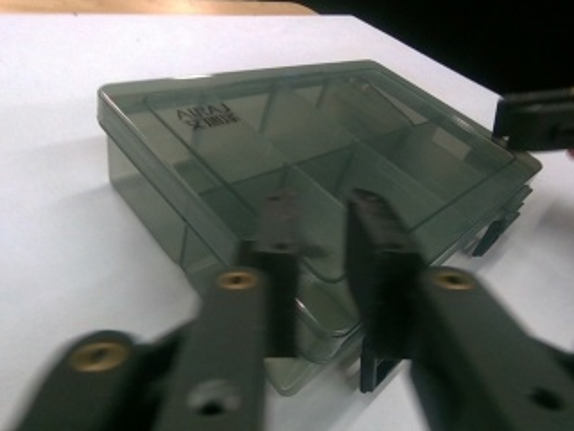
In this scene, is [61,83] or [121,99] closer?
[121,99]

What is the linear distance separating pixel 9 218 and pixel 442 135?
0.229 metres

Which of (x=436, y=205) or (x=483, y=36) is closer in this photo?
(x=436, y=205)

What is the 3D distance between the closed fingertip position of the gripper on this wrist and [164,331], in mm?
69

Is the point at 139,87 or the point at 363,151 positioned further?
the point at 363,151

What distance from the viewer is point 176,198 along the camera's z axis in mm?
132

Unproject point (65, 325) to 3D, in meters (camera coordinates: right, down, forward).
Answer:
(-0.073, 0.037, 0.127)

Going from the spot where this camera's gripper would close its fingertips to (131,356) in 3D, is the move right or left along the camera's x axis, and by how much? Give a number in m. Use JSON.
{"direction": "left", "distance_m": 0.031}

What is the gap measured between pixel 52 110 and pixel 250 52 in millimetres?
194

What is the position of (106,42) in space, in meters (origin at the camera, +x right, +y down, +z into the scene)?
(-0.134, -0.129, 0.286)

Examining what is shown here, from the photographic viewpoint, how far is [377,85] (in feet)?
0.859

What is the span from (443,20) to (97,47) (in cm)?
88.1

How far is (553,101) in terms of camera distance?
20.6 cm

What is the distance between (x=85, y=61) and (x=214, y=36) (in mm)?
135

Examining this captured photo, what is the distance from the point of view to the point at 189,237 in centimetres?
13.8

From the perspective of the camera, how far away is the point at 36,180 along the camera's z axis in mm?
170

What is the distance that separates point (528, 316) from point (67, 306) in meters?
0.210

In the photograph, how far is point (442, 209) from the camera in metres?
0.160

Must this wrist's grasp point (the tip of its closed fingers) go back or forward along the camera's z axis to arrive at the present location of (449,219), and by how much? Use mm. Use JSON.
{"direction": "forward", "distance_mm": 43}

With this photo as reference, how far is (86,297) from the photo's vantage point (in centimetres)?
13.7

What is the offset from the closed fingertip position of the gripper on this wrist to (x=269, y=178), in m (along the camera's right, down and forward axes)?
(-0.015, -0.017, 0.044)

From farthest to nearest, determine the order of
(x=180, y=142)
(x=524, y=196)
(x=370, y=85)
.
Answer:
(x=370, y=85) → (x=524, y=196) → (x=180, y=142)

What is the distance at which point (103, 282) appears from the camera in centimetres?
14.3

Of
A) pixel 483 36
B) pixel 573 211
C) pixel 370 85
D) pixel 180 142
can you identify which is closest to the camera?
pixel 180 142

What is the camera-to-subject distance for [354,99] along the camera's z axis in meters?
0.243

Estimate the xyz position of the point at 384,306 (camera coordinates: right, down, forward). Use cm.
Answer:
(1.9, 1.7, 7.4)

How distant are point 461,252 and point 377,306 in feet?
0.550
